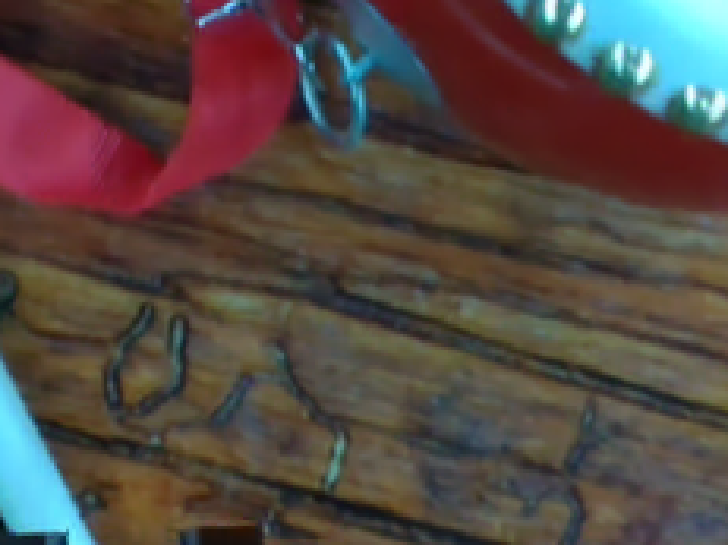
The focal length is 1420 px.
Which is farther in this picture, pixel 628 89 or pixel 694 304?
pixel 694 304

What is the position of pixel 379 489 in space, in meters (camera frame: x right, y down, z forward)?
(0.003, 0.050, 0.337)

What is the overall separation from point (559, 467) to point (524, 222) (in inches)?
2.27

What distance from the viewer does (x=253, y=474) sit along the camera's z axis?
331 mm

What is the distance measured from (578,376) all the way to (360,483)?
0.06 meters

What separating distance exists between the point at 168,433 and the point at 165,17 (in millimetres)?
96

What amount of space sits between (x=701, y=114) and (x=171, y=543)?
6.29 inches

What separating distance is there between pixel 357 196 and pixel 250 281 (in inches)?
1.25

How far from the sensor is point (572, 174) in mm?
278

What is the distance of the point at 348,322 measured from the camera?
334 mm

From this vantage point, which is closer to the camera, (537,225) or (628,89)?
(628,89)

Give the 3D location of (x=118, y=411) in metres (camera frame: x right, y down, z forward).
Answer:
(-0.056, 0.032, 0.324)

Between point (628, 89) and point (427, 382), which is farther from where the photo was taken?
point (427, 382)

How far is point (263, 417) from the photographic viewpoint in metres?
0.33

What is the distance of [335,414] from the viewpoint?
1.097ft

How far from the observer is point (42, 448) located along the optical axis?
31.3 cm

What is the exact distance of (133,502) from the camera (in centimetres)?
32.6

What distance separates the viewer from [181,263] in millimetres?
325

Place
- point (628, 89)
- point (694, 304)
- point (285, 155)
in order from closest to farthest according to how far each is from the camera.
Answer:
point (628, 89) → point (285, 155) → point (694, 304)

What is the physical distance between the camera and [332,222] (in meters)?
0.33

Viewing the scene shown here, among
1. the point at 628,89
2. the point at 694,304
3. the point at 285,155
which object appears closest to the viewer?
the point at 628,89

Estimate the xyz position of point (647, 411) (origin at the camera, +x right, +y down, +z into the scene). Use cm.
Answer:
(6.5, 3.2, 34.9)

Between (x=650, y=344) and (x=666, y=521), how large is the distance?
0.135 feet
